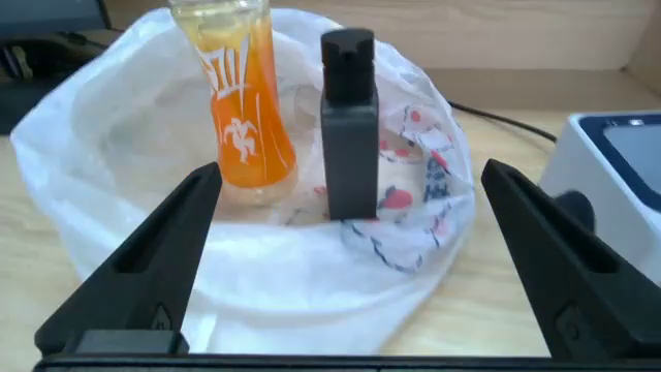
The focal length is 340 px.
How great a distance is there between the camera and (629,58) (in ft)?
1.449

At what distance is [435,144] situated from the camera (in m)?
0.287

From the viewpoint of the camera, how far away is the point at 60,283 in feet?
0.810

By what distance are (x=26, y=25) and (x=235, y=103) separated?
0.379m

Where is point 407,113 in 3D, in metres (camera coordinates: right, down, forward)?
(0.072, -0.069, 0.319)

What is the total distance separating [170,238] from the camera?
87 mm

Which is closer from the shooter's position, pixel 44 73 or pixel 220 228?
pixel 220 228

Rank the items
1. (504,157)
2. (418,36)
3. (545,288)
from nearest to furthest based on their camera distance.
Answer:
(545,288)
(504,157)
(418,36)

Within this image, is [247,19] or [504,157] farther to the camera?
[504,157]

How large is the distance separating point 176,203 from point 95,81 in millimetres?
145

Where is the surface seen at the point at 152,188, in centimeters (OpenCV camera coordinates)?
(-12.9, 0.1, 24.6)

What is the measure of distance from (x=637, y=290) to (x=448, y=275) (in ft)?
0.539

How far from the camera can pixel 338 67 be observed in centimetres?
19.5

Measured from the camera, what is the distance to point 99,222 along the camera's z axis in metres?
0.175

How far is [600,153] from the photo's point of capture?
0.208 meters

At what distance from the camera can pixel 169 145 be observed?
26.8 centimetres

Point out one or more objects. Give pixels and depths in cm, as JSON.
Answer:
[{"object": "white barcode scanner", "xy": [620, 155], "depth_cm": 20.7}, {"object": "orange drink bottle", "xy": [243, 134], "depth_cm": 25.1}, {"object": "dark pump bottle", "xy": [349, 145], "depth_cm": 21.0}, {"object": "white shopping bag", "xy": [93, 164], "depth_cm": 19.2}]

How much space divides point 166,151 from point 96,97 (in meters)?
0.074
